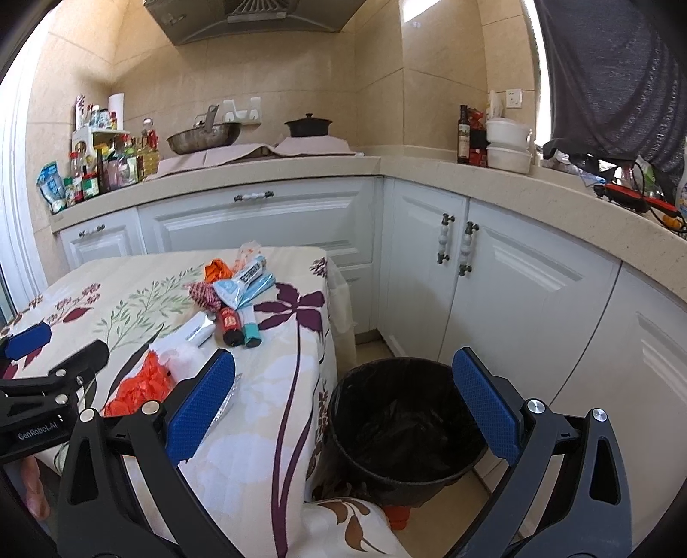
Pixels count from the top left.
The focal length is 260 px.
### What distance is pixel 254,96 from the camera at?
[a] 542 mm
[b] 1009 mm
[b]

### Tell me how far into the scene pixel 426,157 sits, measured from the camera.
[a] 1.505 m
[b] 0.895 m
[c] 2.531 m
[b]

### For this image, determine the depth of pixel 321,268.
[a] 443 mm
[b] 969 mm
[a]

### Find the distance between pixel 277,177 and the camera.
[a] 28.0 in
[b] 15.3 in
[a]

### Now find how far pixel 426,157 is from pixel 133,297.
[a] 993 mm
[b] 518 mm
[a]

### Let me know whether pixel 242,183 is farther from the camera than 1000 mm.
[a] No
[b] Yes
[a]

